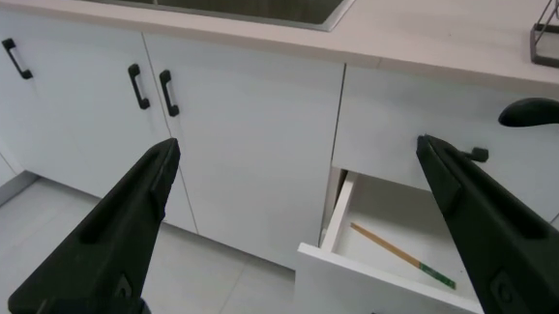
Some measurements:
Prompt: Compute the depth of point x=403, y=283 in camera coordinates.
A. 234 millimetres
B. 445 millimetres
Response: B.

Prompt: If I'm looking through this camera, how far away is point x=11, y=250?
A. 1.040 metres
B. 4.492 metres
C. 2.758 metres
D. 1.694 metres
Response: A.

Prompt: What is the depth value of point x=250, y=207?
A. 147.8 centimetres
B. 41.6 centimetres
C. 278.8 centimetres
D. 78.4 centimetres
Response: D.

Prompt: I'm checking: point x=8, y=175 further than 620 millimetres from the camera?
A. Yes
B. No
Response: A.

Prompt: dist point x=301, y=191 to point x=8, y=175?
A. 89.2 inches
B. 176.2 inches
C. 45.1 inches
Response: C.

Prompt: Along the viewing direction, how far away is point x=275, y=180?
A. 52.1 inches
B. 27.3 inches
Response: B.

